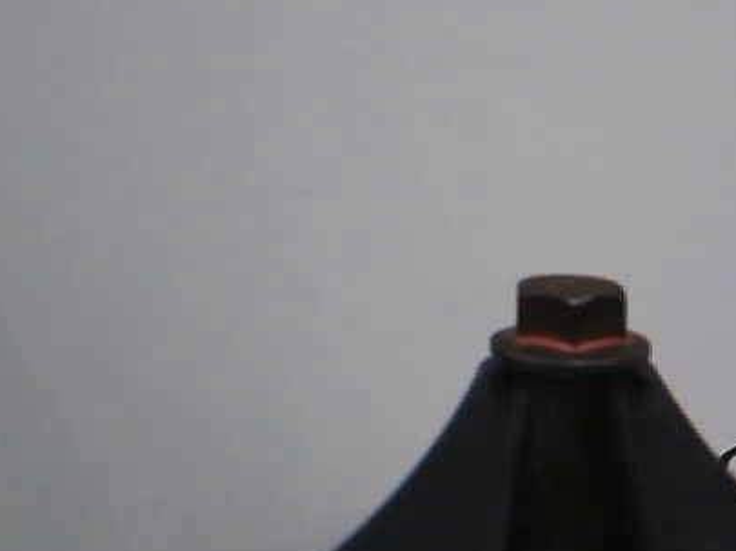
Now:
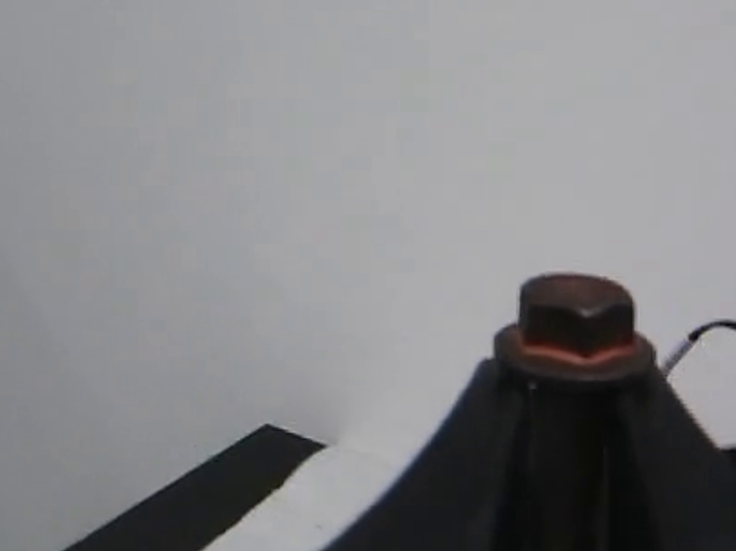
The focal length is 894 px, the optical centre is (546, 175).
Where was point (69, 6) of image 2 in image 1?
[100, 159]
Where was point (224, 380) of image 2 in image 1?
[264, 517]
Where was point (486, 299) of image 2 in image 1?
hidden
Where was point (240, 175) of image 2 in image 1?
[269, 308]
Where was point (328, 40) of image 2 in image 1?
[345, 171]
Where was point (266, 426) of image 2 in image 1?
out of view
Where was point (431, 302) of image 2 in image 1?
hidden
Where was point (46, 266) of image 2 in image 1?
[85, 413]
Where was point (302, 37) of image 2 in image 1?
[321, 169]
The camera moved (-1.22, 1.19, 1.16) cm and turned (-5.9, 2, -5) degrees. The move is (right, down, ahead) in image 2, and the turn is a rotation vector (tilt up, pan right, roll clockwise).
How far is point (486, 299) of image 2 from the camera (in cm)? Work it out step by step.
Match in image 1: hidden, so can't triangulate
Estimated depth ≈ 69.7 cm
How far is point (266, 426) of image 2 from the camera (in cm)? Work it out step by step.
Match in image 1: out of view, so can't triangulate
Estimated depth ≈ 79.2 cm
